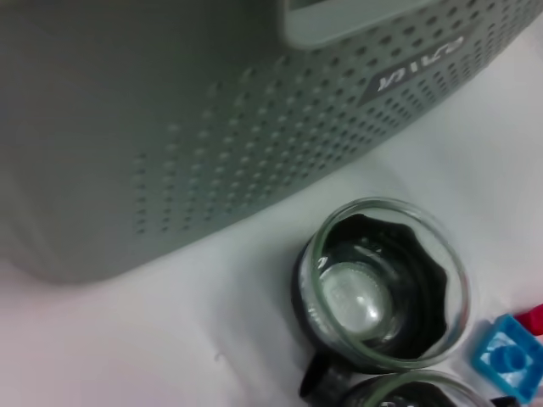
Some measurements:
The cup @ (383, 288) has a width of 84 millimetres.
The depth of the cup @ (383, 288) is 268 millimetres.
